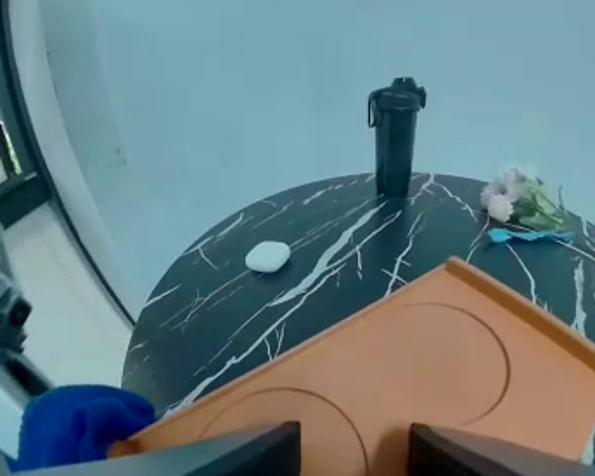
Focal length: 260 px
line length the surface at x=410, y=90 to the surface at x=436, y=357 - 47.0 cm.
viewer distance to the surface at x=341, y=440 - 8.9 cm.
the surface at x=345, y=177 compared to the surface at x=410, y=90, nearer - The surface at x=410, y=90.
